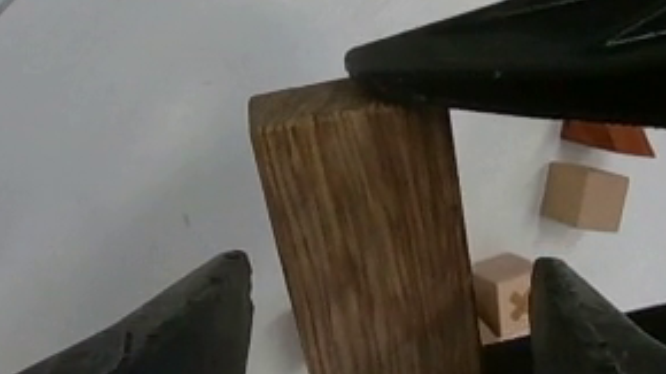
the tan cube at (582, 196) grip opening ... 41 mm
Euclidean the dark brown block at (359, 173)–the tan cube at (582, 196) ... 326 mm
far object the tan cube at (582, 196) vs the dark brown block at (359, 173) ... the tan cube
